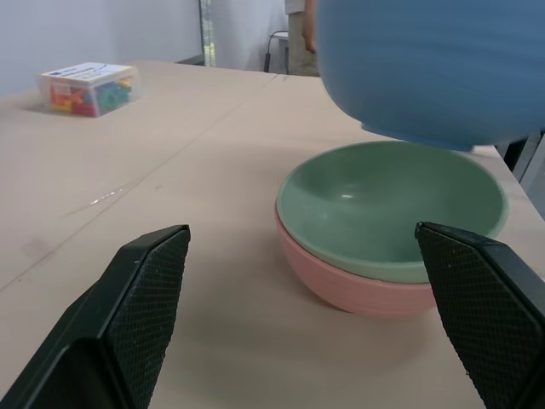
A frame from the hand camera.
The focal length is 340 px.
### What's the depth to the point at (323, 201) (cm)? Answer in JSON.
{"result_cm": 26}

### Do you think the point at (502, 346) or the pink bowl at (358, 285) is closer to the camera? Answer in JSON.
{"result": "point at (502, 346)"}

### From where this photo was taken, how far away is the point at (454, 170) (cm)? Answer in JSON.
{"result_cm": 23}

